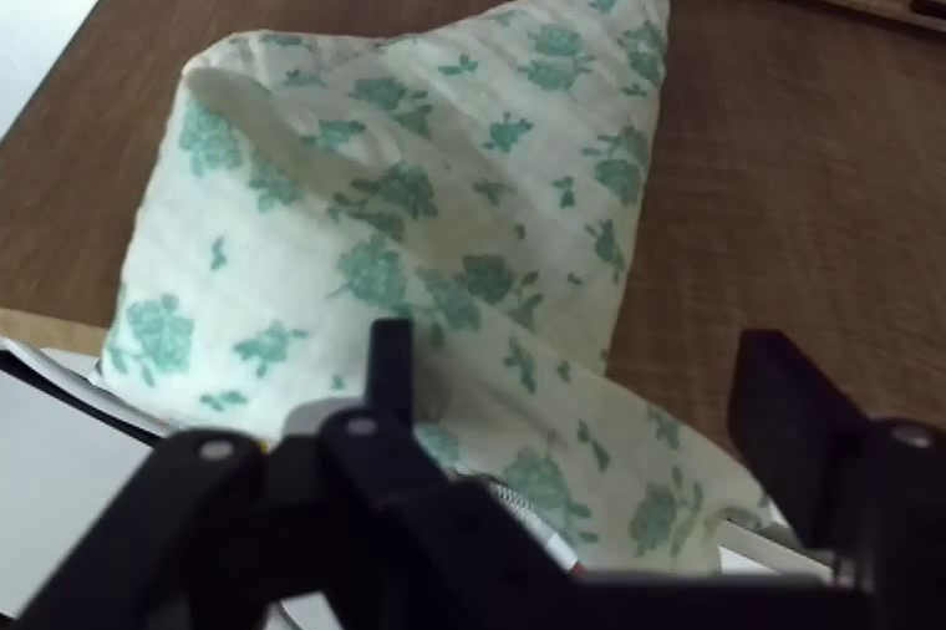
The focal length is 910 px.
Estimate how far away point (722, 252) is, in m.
0.241
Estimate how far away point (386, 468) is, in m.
0.113
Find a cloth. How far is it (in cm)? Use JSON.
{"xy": [359, 244], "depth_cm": 16.5}
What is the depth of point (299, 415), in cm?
16.3
